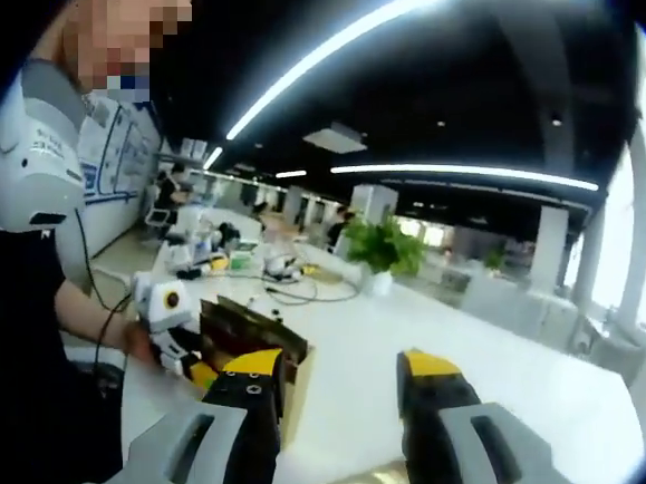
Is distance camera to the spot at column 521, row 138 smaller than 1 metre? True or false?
False.
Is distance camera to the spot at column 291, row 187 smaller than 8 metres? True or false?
True.
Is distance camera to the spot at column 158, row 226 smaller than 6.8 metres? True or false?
True.
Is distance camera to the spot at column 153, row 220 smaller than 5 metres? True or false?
True.
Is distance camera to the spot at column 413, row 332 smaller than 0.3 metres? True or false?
False.
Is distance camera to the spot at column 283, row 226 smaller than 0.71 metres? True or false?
False.
